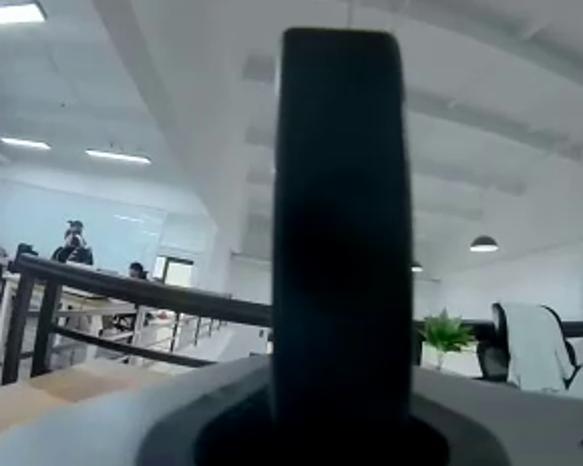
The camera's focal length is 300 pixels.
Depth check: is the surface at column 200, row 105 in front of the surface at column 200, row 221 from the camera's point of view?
Yep

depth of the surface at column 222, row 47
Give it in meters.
2.51

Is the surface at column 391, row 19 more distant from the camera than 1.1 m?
Yep

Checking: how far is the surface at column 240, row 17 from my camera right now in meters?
2.52

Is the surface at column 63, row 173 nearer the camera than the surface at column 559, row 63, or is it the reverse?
surface at column 559, row 63

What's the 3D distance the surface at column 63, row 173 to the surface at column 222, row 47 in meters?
4.19

